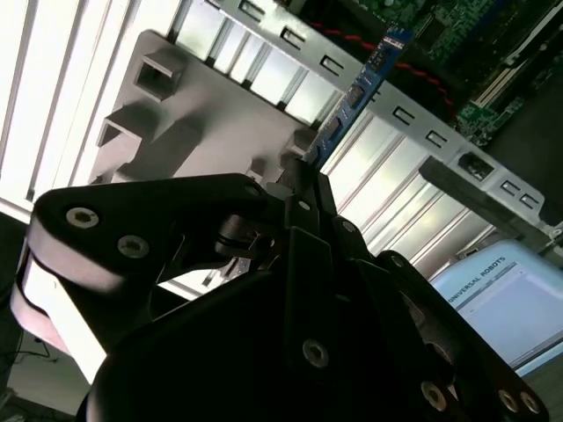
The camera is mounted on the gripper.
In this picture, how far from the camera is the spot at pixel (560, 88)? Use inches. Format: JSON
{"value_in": 11.5}
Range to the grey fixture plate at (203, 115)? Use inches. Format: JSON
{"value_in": 13.7}
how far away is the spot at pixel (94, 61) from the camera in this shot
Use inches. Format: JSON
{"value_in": 13.0}
